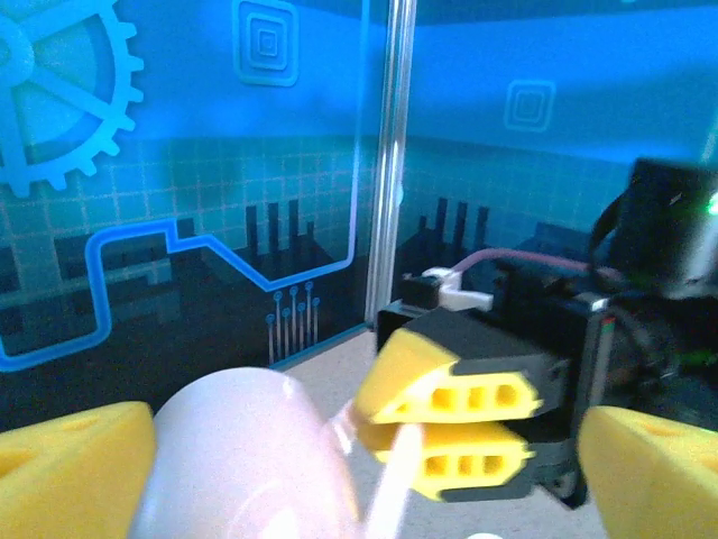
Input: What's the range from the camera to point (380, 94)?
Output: 82.5 centimeters
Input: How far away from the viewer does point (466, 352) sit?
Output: 15.8 centimeters
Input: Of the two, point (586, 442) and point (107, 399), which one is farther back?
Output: point (107, 399)
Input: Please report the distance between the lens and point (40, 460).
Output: 6.7 centimeters
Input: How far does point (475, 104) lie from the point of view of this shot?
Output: 73.9 centimeters
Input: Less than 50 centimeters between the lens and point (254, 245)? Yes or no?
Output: no
